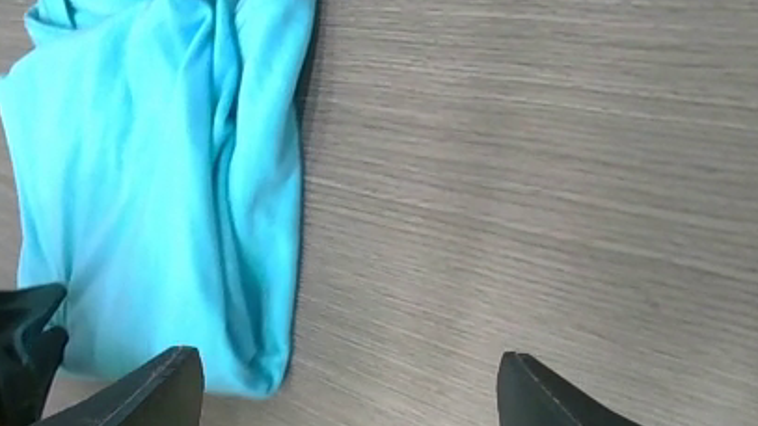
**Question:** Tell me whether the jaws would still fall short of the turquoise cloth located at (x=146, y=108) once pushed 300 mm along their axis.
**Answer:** no

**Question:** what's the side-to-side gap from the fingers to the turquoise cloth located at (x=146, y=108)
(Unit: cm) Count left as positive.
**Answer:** 10.8

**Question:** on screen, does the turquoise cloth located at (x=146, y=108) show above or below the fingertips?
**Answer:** above

